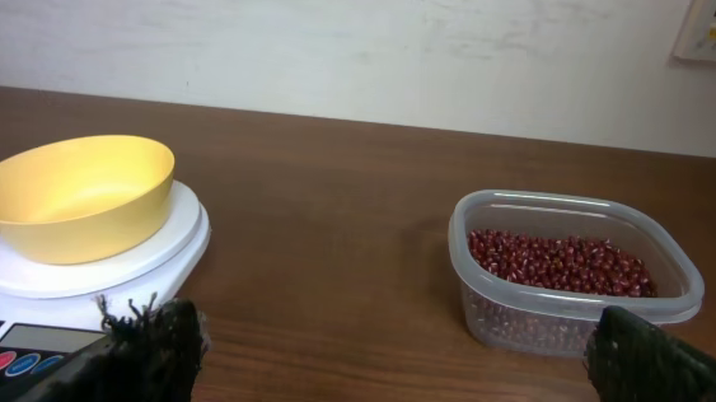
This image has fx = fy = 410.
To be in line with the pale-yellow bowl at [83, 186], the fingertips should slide 10.3in left.
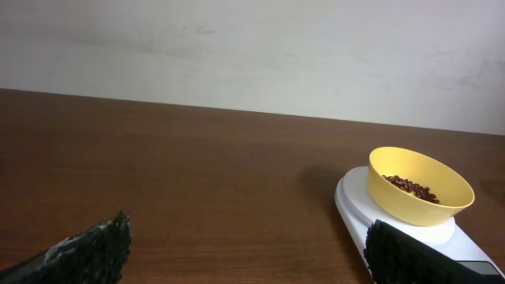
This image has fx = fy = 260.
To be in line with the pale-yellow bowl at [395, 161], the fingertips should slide 8.2in right.
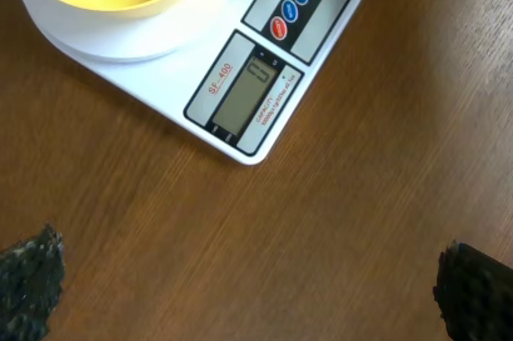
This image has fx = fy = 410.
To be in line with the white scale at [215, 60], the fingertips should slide 1.1in left.
